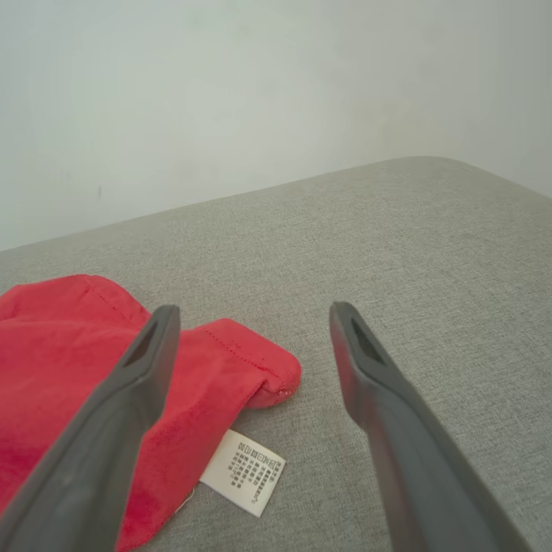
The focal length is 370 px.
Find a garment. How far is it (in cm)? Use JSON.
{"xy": [29, 383], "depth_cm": 18.9}
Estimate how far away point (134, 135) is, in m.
0.560
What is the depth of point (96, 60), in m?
0.503
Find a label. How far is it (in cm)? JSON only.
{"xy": [243, 470], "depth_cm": 17.1}
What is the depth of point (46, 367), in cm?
19.8
